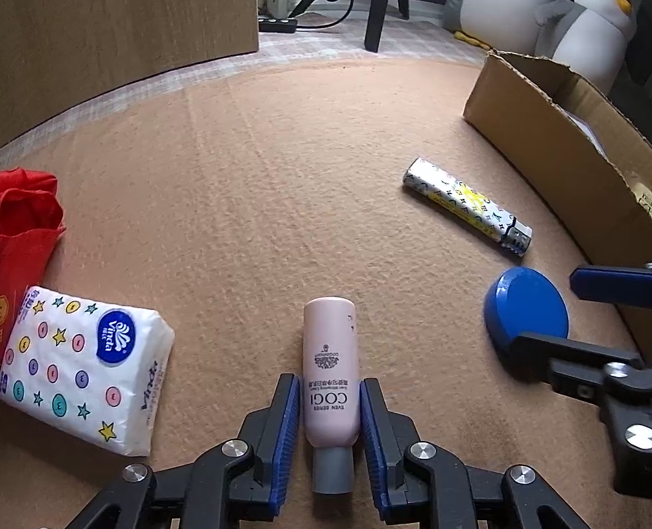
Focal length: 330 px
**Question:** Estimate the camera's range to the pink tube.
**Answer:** Its depth is about 111 mm.

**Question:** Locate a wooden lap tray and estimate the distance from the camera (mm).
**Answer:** No wooden lap tray in view, so I can't say.

